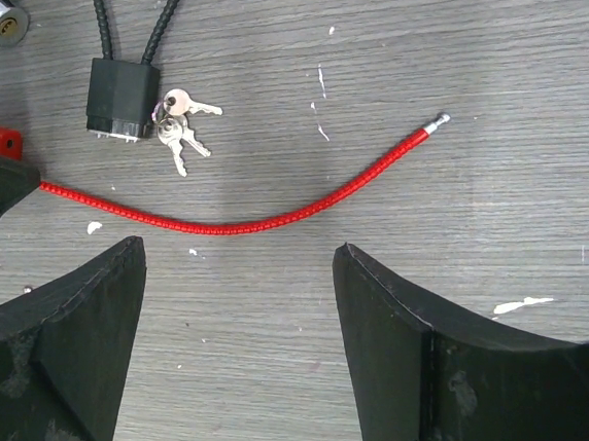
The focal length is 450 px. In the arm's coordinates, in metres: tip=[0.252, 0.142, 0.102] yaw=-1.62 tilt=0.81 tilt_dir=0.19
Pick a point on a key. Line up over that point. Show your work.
Key: at (179, 105)
Going straight down, the gripper lands at: (282, 217)
Error right in the picture ≈ -0.056 m
Error up in the picture ≈ 0.059 m
Picture right, in the arm's axes = (cos(yaw), sin(yaw)) = (cos(-1.62), sin(-1.62)) = (-0.049, -0.999)
Picture up, in the arm's axes = (-sin(yaw), cos(yaw)) = (0.999, -0.049)
Move = error right · picture right + error up · picture up = -0.056 · (-0.049, -0.999) + 0.059 · (0.999, -0.049) = (0.062, 0.053) m
New position = tip + move = (0.252, 0.142) + (0.062, 0.053) = (0.314, 0.195) m
Length of the move = √(0.062² + 0.053²) = 0.082 m
Lined up before the move (within 0.02 m)? 0.082 ≥ 0.02, so no
